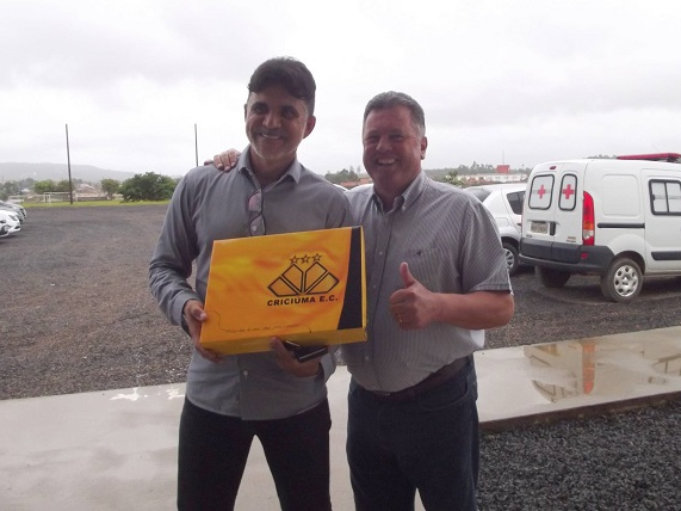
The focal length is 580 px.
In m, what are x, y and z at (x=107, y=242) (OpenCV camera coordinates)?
(-6.31, -0.34, 15.99)

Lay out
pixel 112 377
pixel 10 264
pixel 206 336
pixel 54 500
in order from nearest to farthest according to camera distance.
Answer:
pixel 206 336 < pixel 54 500 < pixel 112 377 < pixel 10 264

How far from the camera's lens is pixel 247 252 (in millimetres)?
1699

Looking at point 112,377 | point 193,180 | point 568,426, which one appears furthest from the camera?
point 112,377

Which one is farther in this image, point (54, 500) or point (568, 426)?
point (568, 426)

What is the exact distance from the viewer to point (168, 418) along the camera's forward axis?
3.68m

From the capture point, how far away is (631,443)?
3308 mm

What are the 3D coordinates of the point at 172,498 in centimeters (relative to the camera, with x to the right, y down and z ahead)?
(-81, 117, 283)

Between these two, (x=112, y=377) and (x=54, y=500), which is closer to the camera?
(x=54, y=500)

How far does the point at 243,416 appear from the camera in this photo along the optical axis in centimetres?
179

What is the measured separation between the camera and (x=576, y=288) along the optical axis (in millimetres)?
8252

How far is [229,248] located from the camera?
1709mm

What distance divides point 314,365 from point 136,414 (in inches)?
97.8

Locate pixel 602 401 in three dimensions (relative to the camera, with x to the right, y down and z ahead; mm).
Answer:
(1702, 947, 3737)

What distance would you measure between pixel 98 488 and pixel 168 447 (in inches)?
18.9

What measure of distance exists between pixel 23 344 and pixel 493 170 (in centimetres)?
3874

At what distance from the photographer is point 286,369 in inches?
65.2

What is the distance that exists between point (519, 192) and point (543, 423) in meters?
6.19

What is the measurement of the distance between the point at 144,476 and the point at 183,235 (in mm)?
1700

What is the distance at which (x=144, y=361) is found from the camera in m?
4.99

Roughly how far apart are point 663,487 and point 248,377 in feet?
7.53

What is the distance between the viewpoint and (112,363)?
4934 millimetres

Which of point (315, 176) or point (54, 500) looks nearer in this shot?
point (315, 176)
